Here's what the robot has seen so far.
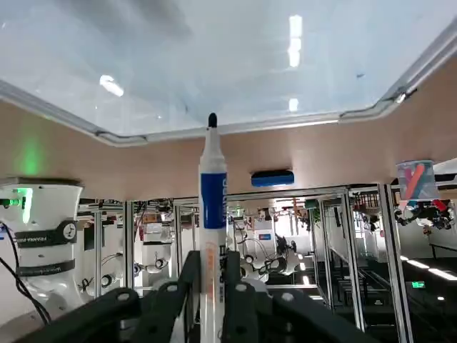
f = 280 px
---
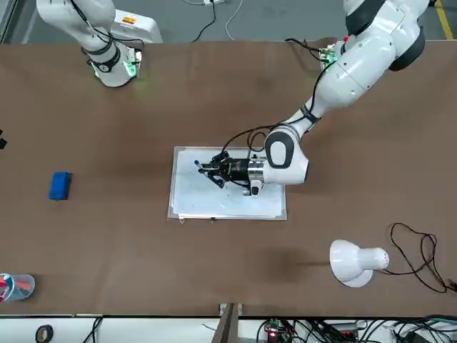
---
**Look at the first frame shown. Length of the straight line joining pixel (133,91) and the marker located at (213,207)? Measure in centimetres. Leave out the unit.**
11.9

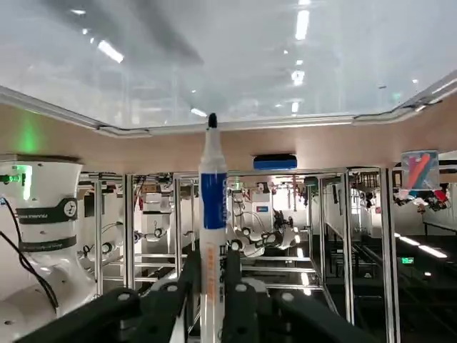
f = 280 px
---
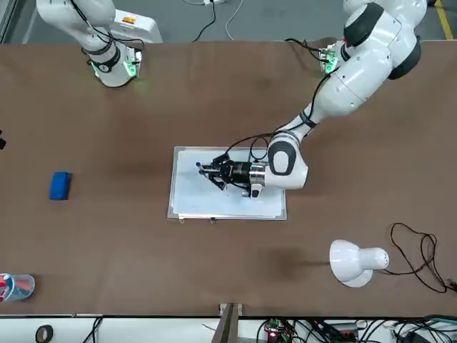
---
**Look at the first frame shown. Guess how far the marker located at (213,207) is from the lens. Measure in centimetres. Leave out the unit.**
13.7

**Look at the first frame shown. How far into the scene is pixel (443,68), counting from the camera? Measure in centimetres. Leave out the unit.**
21.5

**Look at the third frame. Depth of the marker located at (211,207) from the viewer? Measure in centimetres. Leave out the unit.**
13.6

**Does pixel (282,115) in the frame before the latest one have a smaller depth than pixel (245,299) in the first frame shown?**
No.

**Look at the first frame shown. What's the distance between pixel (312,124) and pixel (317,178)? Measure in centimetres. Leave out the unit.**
63.3

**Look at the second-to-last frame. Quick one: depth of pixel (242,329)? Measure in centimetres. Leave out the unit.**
7.8

